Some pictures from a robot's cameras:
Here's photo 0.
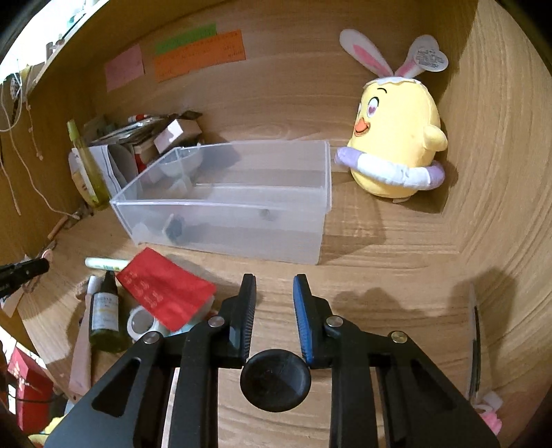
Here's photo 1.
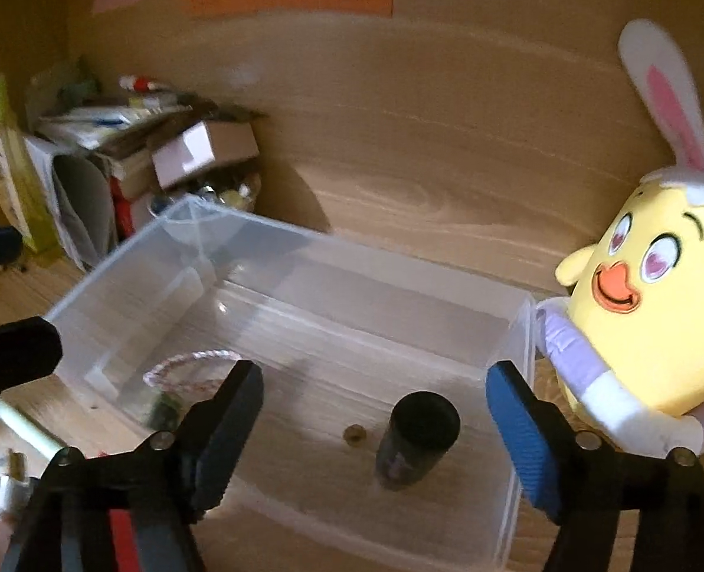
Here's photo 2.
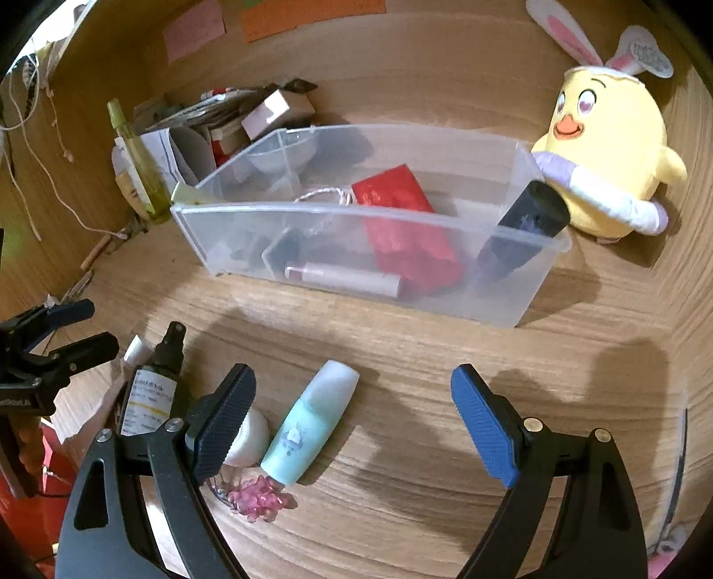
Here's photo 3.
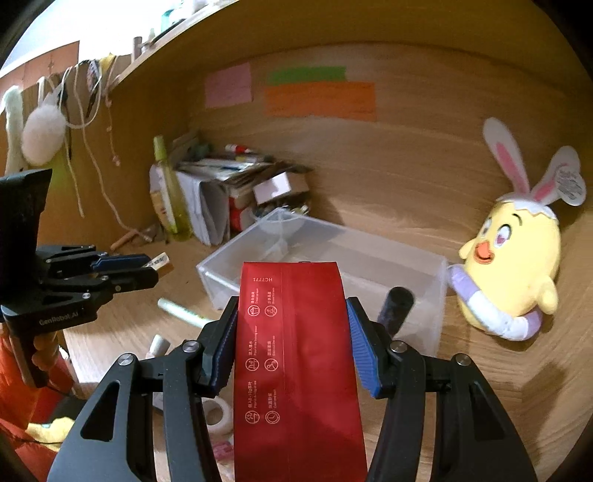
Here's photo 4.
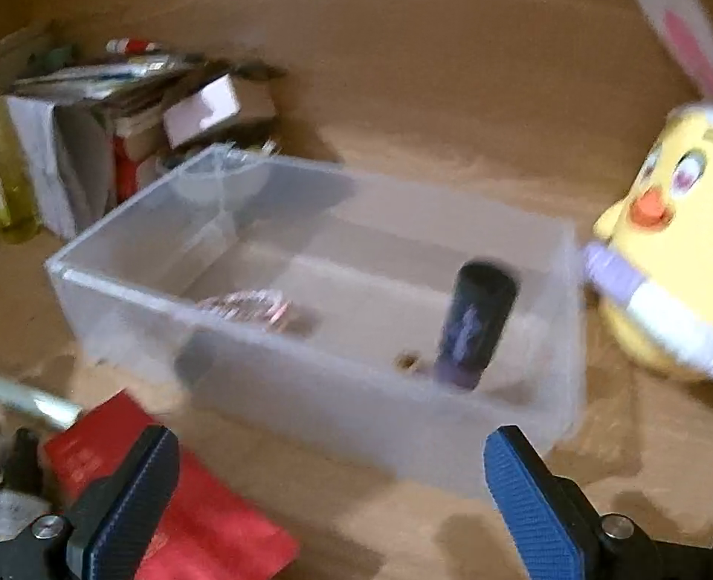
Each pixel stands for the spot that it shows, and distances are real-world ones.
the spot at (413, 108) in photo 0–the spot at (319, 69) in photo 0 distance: 0.189 m.
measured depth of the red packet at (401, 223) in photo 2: 0.124 m.
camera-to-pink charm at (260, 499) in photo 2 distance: 0.107 m.
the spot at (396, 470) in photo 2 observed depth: 0.115 m.
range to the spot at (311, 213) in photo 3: 0.453 m.
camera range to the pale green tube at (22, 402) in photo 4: 0.206 m.
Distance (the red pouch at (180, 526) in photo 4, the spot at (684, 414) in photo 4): 0.298 m.
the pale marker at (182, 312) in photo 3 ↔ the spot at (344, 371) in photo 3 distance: 0.259 m.
